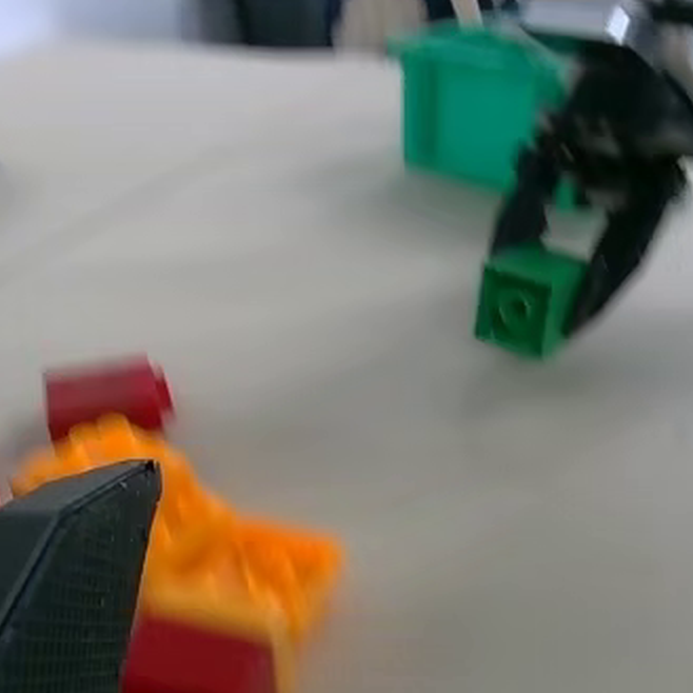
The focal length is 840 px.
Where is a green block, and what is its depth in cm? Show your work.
Location: (531, 283)
Endpoints: (510, 349), (540, 246)
Size in pixels = sqrt((540 - 510)**2 + (349 - 246)**2) = 107 px
Physical size ~ 4.3 cm
Distance from the camera = focal length * physical size / size in pixels = 840 * 4.3 / 107 = 33.8 cm
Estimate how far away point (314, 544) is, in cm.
22.4
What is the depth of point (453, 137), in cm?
52.4
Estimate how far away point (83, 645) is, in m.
0.076
